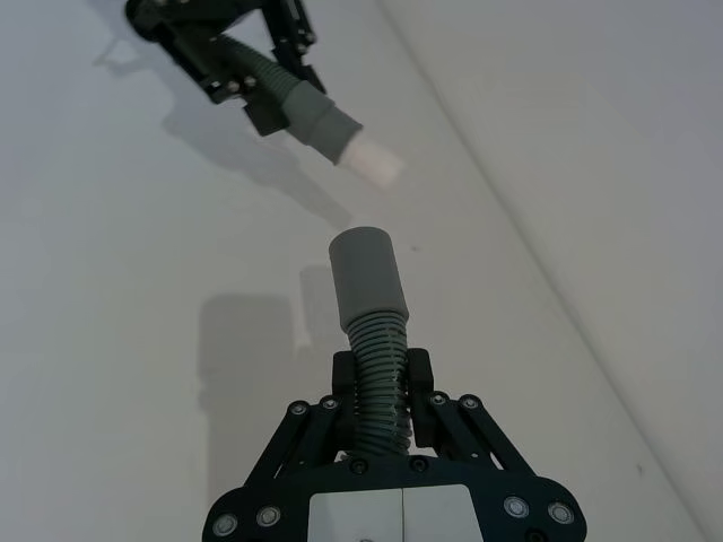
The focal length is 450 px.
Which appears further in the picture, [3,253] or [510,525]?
[3,253]

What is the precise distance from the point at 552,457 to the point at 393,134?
0.314 meters

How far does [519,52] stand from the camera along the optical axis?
439 millimetres

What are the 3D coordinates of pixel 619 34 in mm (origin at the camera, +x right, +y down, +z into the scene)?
(215, -199, 370)

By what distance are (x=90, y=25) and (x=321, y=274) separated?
25.7 centimetres

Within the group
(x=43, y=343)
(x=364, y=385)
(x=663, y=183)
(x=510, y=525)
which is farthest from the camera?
(x=663, y=183)

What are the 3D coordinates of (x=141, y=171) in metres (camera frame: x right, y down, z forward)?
(-0.150, -0.068, 0.299)

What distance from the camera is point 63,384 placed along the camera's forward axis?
0.760ft

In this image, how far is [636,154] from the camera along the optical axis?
38.5 centimetres

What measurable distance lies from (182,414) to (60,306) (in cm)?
9.2

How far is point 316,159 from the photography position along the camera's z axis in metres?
0.366

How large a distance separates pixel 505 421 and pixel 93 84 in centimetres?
39.3

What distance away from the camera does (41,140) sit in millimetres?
281

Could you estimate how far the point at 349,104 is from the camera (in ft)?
1.365

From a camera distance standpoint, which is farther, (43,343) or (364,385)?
(43,343)

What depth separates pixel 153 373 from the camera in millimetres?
249

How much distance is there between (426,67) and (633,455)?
0.454 m

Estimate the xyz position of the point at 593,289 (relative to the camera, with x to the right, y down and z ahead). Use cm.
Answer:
(23.4, 1.9, 44.9)

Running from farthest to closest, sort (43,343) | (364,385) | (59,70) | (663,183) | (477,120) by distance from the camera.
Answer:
1. (477,120)
2. (663,183)
3. (59,70)
4. (43,343)
5. (364,385)

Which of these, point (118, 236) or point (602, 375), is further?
point (602, 375)

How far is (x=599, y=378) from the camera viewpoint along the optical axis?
0.415 m

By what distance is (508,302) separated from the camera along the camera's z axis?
0.402 m

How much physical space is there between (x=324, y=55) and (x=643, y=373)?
44.1 cm
